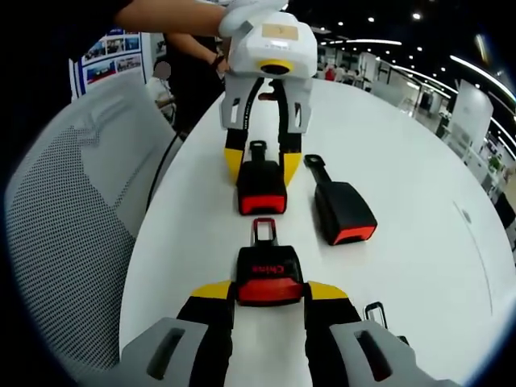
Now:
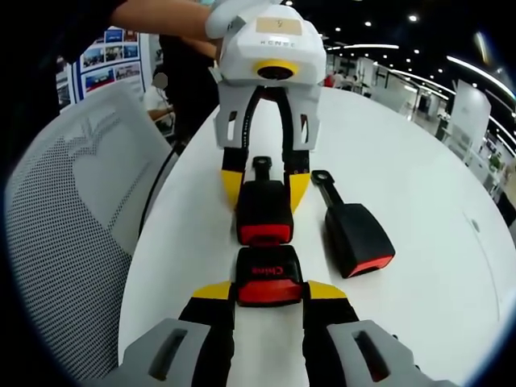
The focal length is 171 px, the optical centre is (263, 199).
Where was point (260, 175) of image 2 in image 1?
[257, 156]
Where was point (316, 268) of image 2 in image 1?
[306, 239]
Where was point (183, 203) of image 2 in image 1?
[187, 181]
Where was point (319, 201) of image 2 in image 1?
[310, 178]
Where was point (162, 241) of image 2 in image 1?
[168, 213]
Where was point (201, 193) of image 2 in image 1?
[204, 172]
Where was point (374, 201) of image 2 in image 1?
[362, 184]
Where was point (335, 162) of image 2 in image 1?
[328, 146]
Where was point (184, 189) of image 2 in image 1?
[188, 169]
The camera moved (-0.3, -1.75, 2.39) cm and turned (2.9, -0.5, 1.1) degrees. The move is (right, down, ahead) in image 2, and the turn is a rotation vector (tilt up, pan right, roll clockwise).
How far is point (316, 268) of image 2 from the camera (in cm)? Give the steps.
In image 1: (306, 239)
Lens distortion: too large to triangulate
Estimated depth ~ 14.2 cm
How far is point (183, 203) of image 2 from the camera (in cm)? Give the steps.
In image 1: (187, 181)
Lens distortion: too large to triangulate
Estimated depth ~ 20.2 cm
